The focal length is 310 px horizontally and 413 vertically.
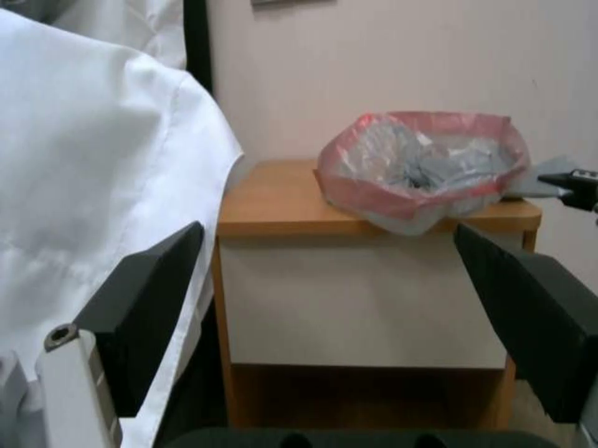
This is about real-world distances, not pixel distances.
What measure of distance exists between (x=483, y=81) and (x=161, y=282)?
2.337 feet

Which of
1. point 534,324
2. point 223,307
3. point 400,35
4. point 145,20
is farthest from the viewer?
point 400,35

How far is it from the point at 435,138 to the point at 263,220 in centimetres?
29.9

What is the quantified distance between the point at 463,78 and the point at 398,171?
331 mm

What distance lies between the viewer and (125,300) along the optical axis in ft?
0.256

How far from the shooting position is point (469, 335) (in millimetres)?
388

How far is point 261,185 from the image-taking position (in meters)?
0.516

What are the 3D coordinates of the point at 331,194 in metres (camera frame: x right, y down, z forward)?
(0.039, -0.027, 0.375)

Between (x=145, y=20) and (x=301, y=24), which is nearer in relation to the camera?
(x=145, y=20)

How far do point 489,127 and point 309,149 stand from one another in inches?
14.20

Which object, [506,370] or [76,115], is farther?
[506,370]

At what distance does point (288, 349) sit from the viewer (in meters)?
0.418

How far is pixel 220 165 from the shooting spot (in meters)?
0.118

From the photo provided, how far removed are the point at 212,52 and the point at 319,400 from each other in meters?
0.619

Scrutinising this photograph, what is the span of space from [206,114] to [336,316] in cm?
31.3

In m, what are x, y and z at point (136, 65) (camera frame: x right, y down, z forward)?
(-0.069, -0.051, 0.129)

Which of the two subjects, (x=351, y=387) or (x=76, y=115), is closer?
(x=76, y=115)

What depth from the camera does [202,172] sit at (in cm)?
12.1

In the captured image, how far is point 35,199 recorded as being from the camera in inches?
4.42

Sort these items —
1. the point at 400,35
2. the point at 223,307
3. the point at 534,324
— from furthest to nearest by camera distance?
the point at 400,35, the point at 223,307, the point at 534,324

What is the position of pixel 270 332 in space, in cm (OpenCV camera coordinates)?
(-3.9, 11.1, 41.5)

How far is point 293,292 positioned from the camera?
395 mm

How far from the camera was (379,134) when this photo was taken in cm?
50.7
